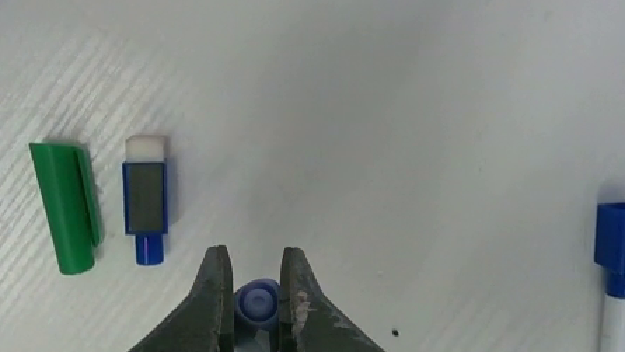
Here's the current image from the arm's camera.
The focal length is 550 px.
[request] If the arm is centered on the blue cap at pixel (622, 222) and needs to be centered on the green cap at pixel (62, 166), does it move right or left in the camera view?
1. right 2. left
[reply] 2.
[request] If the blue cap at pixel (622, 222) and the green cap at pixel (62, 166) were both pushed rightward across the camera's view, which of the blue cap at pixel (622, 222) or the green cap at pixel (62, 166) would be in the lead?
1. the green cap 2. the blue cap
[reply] 2.
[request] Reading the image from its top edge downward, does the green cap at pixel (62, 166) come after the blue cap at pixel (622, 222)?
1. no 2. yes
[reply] 1.
